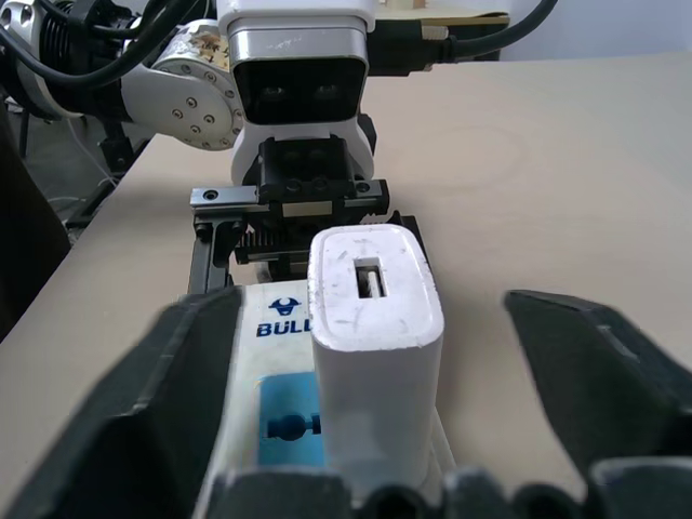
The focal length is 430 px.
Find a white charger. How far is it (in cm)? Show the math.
Location: (375, 310)
Edge pixels: (315, 365), (440, 353)
Size in pixels = √((440 - 315)² + (365 - 353)²) = 126 px
Physical size ≈ 2.6 cm
Distance = focal length × physical size / size in pixels = 430 × 2.6 / 126 = 8.9 cm
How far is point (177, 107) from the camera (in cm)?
26.7
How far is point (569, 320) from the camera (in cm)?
8.0
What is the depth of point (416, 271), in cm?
10.4
